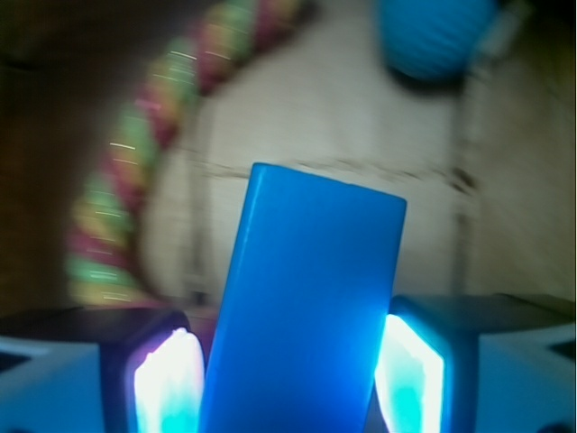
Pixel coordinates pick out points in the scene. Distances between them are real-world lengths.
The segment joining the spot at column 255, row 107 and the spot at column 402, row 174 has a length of 8.1 centimetres.
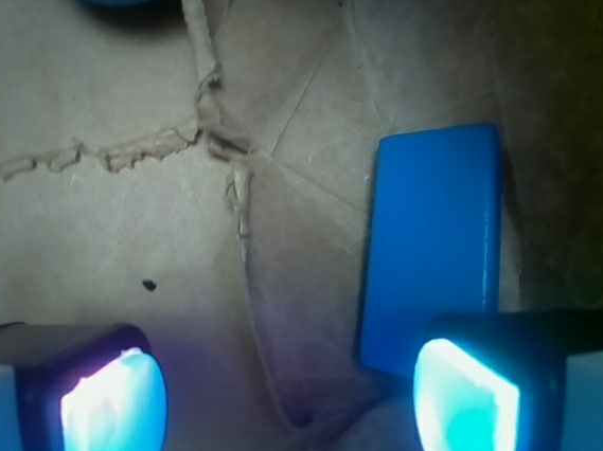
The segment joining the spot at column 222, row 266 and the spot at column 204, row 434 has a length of 4.8 centimetres.
